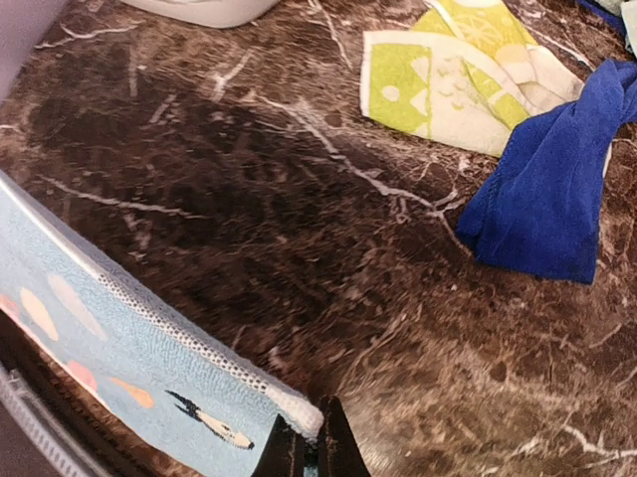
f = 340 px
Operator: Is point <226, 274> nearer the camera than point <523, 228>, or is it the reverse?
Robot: point <523, 228>
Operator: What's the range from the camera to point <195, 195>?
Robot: 29.1 cm
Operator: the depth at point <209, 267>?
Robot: 27.7 cm
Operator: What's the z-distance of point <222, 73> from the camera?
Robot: 30.9 cm
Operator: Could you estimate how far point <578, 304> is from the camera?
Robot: 21.8 cm
